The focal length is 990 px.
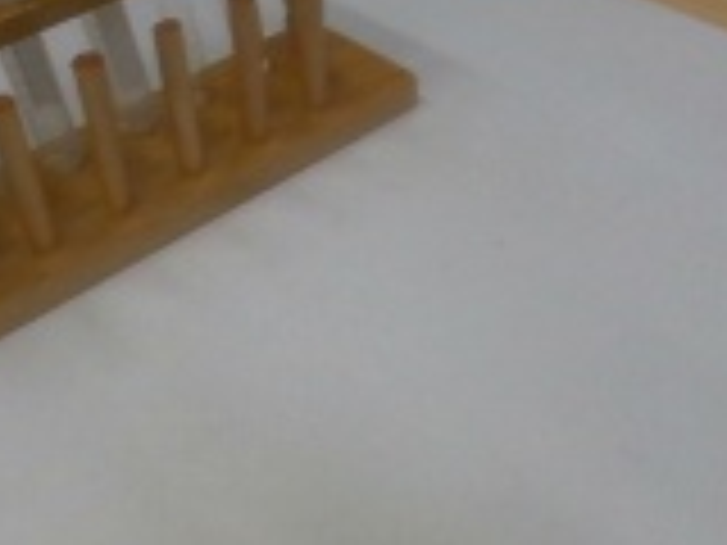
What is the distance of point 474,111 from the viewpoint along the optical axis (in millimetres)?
411

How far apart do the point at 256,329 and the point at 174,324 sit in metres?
0.027

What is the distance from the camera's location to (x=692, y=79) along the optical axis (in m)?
0.423

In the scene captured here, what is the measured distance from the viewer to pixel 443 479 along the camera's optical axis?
0.898 feet

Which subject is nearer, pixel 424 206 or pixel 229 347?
pixel 229 347

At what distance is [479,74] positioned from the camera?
43.1 centimetres

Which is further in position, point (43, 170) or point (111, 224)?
point (43, 170)

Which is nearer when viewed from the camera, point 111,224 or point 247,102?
point 111,224

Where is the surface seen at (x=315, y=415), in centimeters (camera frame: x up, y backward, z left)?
(-4.3, -29.3, 1.4)

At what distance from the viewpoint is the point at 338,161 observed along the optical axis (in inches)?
15.27

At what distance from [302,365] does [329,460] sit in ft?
0.127

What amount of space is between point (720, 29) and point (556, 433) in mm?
252

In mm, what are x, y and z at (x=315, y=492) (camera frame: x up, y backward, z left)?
(-61, -271, 13)

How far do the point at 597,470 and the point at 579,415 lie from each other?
20 millimetres

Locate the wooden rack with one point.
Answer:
[65,179]

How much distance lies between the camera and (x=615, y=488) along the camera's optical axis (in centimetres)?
27.0

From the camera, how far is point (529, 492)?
0.269 meters

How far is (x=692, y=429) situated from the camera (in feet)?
0.935
